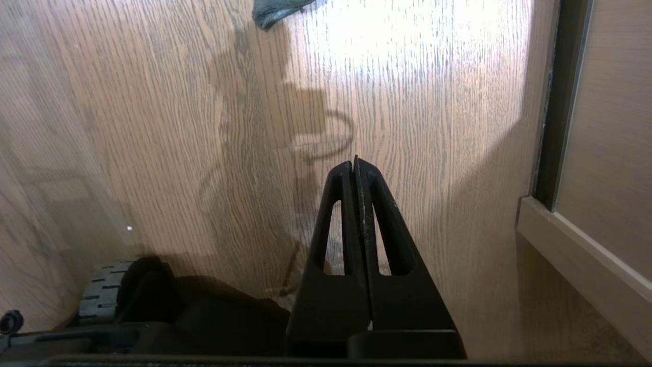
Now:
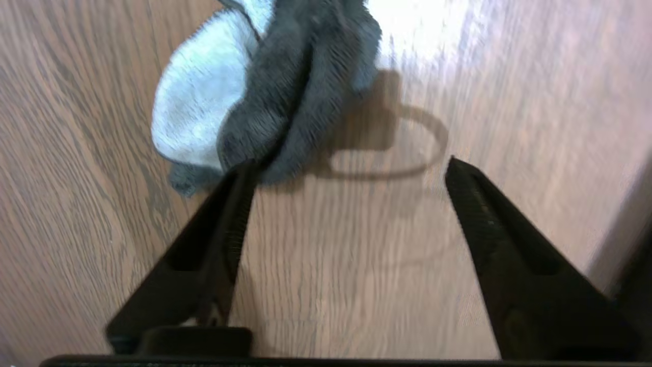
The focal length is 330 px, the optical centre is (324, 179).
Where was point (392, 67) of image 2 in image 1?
out of view
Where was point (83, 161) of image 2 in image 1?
[195, 21]
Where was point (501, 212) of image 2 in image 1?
on the gripper
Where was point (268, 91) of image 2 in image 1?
out of view
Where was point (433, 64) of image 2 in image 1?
out of view
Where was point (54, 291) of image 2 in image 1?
[165, 140]
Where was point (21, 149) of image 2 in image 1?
[158, 17]
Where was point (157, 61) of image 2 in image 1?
out of view
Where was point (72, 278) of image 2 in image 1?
[179, 125]
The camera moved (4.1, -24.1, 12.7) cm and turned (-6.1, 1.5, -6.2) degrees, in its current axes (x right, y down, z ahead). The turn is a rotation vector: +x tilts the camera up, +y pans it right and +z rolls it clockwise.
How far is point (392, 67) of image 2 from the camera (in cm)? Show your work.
In image 1: out of view, so can't triangulate
Estimated depth ≈ 21.8 cm
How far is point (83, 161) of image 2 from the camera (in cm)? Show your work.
In image 1: (195, 21)
Lens distortion: small
Without the rotation = (195, 21) rotated by (6.1, -1.5, 6.2) degrees = (198, -41)
Disparity in y = -41 - 161 = -202 px
Pixels from centre = -41 - 179 = -220 px
Depth = (focal length · move down - pixels from centre · move ahead) / disparity = (330 · (-24.1) - (-220) · 12.7) / (-202) = (-7953 - (-2794)) / (-202) = -5159 / (-202) = 25.5 cm
